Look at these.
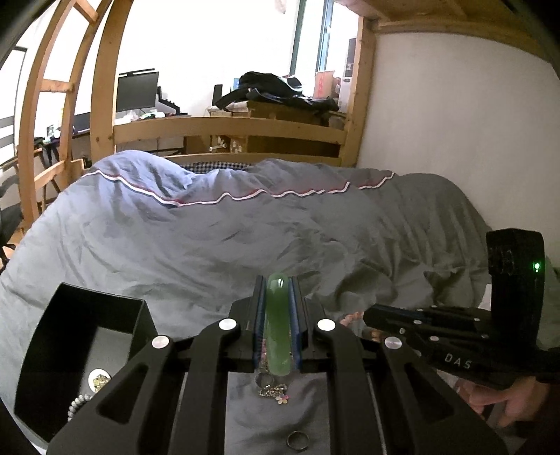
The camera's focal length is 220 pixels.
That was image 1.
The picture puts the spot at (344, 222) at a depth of forty-three centimetres.
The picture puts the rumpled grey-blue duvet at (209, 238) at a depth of thirty-four centimetres.
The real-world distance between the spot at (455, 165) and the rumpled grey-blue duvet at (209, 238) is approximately eighty-four centimetres.
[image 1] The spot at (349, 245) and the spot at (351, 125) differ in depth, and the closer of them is the spot at (349, 245).
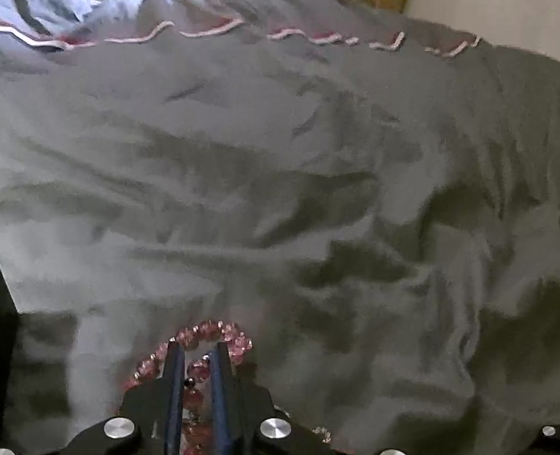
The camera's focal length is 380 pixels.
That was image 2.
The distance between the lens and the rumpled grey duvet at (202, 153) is twenty-three centimetres.
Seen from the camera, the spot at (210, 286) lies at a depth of seventeen centimetres.
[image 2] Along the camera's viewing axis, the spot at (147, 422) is seven centimetres out.
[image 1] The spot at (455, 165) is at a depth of fifty-seven centimetres.
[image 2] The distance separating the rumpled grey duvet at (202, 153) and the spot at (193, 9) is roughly thirty centimetres.
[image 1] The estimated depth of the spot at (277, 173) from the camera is fifty-nine centimetres.
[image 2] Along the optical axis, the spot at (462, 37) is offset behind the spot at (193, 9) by nineteen centimetres.
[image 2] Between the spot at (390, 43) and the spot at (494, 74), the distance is twenty centimetres.
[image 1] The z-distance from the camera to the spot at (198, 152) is one hundred fifty-nine centimetres.
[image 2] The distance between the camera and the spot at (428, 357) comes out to seventeen centimetres.
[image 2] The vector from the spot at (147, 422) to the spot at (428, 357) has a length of fourteen centimetres.
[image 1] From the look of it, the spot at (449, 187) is fifty-three centimetres from the camera.
